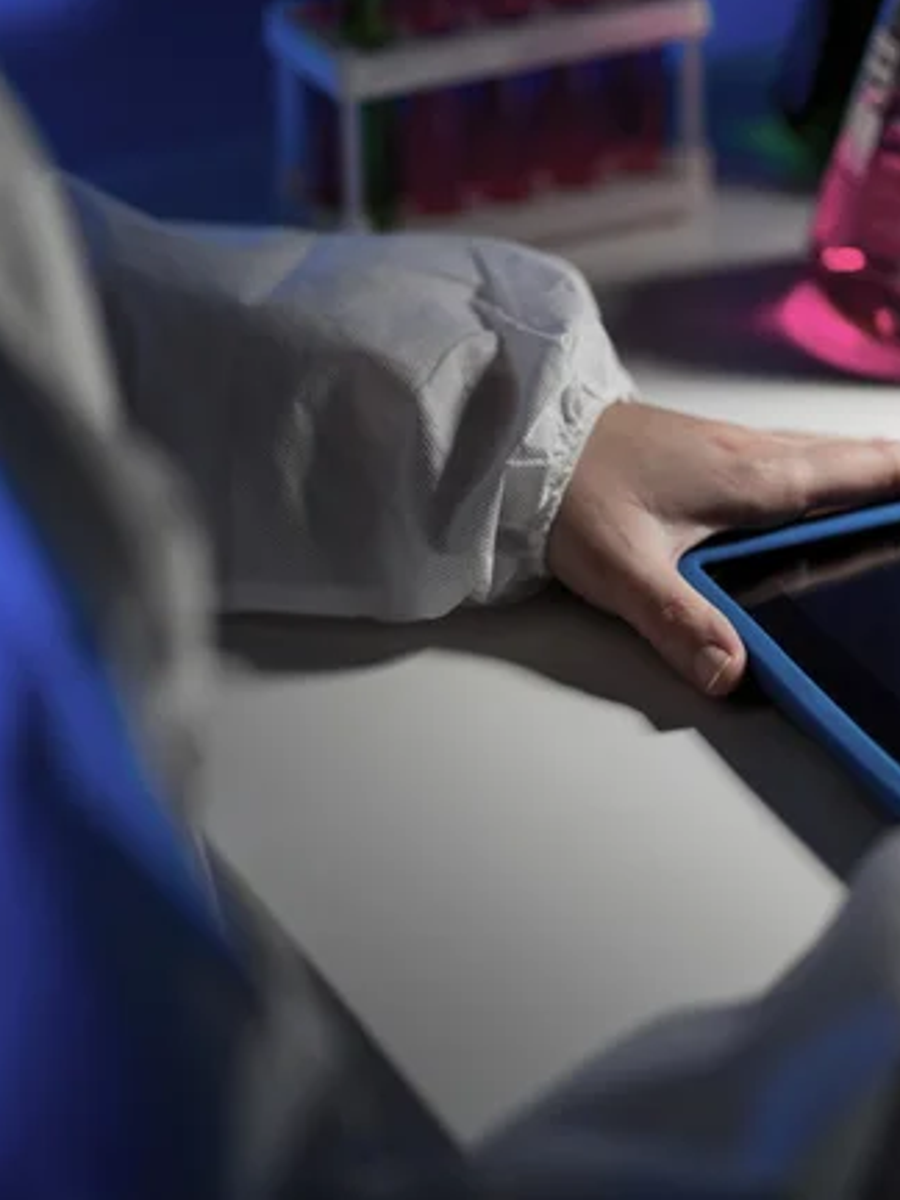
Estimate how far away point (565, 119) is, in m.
1.122
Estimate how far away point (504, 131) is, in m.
1.106
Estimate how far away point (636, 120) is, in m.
1.139
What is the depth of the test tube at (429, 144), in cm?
108.9
